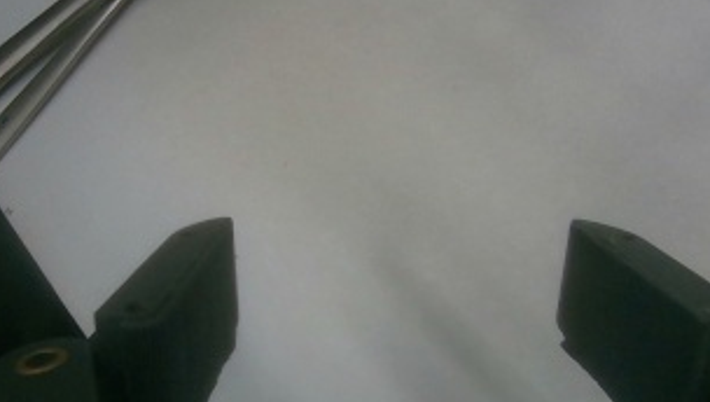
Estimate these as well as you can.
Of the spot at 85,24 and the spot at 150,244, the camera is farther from the spot at 85,24.
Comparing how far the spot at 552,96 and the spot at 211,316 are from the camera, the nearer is the spot at 211,316.
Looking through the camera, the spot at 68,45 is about 8.1 inches away.
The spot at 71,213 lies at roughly 7.3 inches from the camera.
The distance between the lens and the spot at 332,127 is 7.3 inches.
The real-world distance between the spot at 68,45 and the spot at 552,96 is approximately 7.4 inches.
